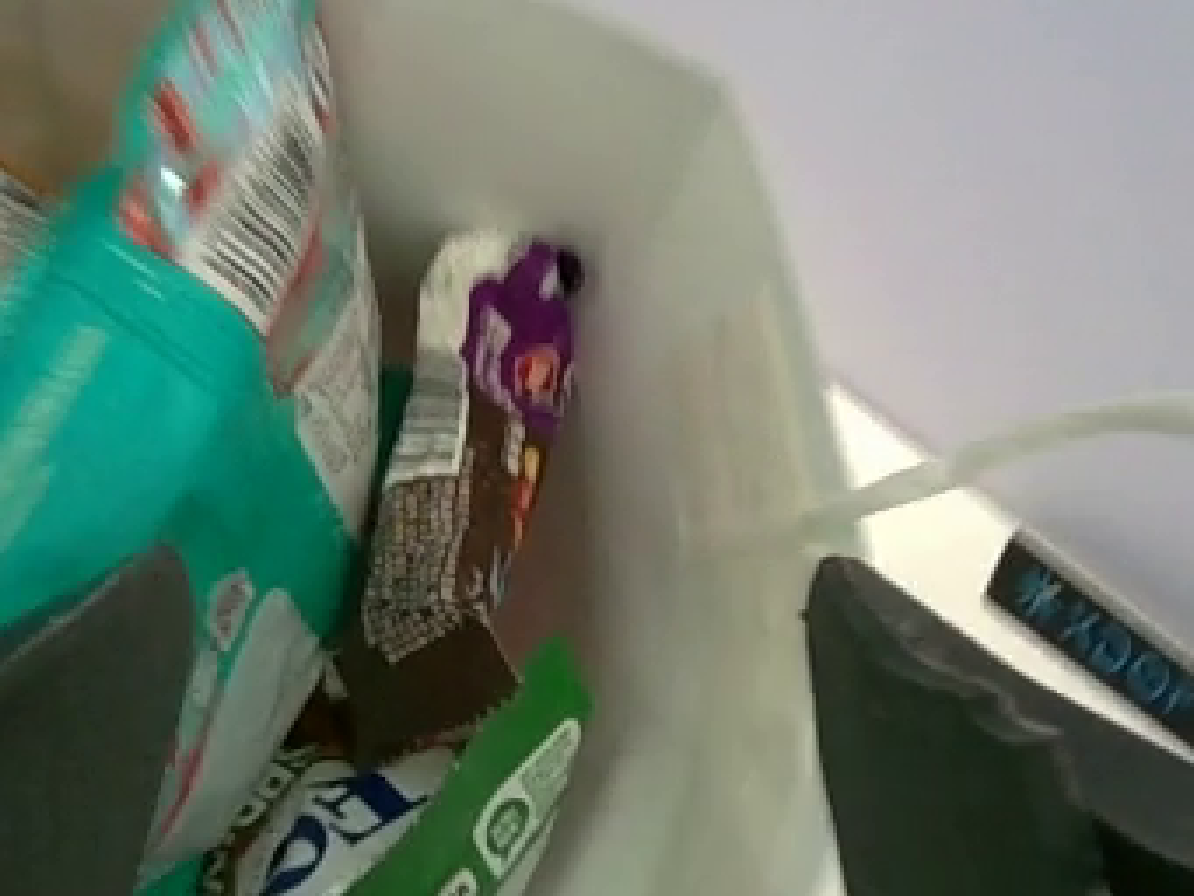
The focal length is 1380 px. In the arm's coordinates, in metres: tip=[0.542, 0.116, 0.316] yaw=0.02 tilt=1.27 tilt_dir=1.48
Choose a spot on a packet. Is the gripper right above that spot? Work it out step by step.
Packet: at (425, 673)
Going straight down, the gripper lands at: (318, 736)
Offset right in the picture ~ 0.015 m
Offset up in the picture ~ 0.009 m
Picture right, in the arm's axes = (cos(yaw), sin(yaw)) = (cos(0.02), sin(0.02)) = (1.000, 0.020)
Picture up, in the arm's axes = (-sin(yaw), cos(yaw)) = (-0.020, 1.000)
Move = offset right * picture right + offset up * picture up = 0.015 * (1.000, 0.020) + 0.009 * (-0.020, 1.000) = (0.015, 0.009) m
Target = tip + move = (0.542, 0.116) + (0.015, 0.009) = (0.557, 0.125) m
Length of the move = sqrt(0.015**2 + 0.009**2) = 0.017 m
Lined up (within 0.02 m)? 0.017 < 0.02, so yes
